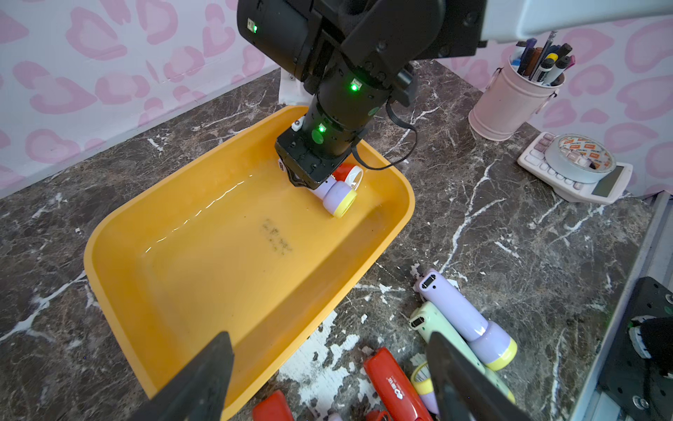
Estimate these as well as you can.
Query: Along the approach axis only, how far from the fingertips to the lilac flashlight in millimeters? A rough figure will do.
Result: roughly 243 millimetres
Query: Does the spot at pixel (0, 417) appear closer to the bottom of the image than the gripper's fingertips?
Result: yes
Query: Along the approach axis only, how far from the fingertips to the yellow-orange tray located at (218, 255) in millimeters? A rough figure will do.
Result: roughly 204 millimetres
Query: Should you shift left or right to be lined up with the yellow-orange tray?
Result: left
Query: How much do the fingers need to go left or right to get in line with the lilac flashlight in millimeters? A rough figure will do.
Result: right by 10 millimetres
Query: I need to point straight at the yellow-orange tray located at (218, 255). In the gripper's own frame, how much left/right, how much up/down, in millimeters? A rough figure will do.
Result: left by 154 millimetres; down by 114 millimetres
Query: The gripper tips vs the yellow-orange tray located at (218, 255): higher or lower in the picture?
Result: lower
